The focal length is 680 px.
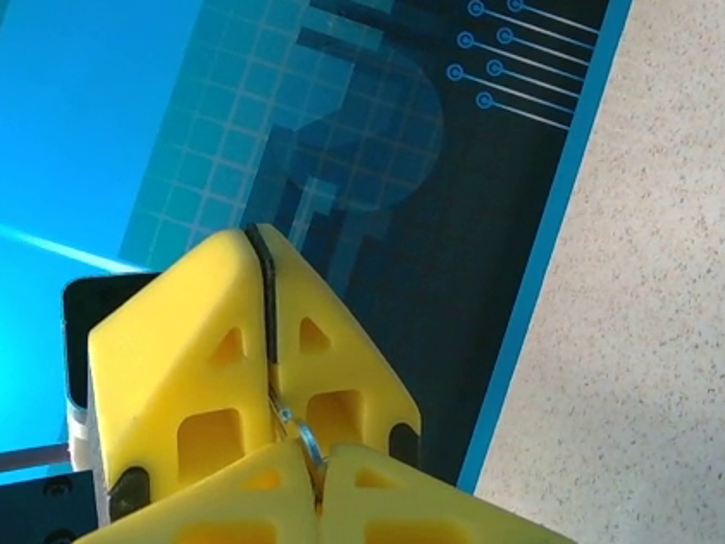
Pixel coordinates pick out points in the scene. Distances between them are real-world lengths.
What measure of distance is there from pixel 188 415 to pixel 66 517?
73 mm

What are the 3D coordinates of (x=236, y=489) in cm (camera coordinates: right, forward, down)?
(-1.4, 7.8, 2.5)

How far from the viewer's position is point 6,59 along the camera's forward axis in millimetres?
657

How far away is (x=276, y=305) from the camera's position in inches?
3.83

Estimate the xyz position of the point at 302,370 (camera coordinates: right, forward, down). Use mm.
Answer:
(-9, 100, 14)

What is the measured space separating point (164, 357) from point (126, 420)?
1.0cm

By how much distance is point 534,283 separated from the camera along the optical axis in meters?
0.718

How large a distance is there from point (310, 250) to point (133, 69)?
0.265m

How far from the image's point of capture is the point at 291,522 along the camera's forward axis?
0.234 feet

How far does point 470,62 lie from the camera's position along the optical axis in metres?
0.721

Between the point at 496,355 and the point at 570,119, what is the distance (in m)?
0.267

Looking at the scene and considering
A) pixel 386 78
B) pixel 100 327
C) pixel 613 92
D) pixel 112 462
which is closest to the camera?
pixel 112 462

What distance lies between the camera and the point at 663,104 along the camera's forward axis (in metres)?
0.532

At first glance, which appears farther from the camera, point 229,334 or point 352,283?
point 352,283

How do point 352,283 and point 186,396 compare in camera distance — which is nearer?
point 186,396

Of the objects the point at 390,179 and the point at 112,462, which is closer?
the point at 112,462

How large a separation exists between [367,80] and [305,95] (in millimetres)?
68

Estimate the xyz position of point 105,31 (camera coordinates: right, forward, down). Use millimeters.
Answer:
(-268, 671, -251)

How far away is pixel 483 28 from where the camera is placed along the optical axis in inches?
28.35

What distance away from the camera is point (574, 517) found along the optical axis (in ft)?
1.572

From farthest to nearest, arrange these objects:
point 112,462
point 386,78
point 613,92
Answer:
point 386,78
point 613,92
point 112,462

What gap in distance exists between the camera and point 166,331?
10.0 cm
